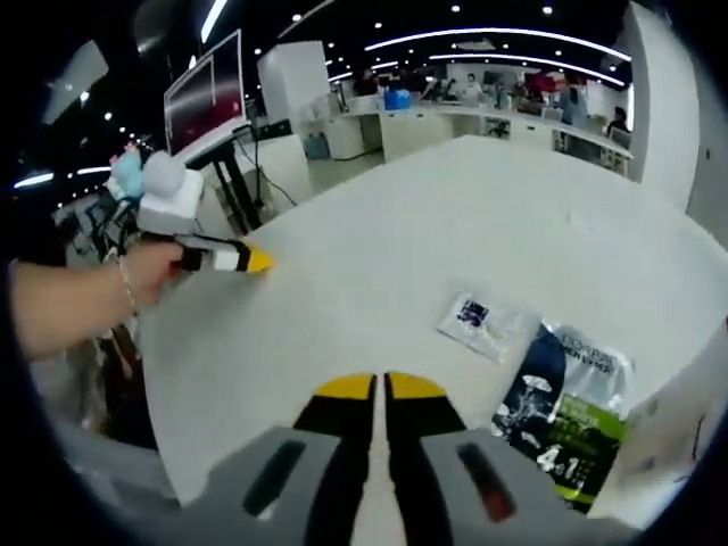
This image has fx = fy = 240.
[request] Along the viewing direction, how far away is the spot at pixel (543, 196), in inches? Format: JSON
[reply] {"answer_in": 13.7}
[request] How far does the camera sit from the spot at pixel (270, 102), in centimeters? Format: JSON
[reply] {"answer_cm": 349.2}
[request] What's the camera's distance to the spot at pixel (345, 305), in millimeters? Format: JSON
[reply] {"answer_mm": 225}
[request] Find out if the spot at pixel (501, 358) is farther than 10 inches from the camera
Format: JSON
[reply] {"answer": false}
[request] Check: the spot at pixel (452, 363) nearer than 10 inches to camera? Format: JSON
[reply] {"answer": true}
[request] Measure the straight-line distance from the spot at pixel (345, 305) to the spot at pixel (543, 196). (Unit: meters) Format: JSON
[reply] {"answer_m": 0.395}
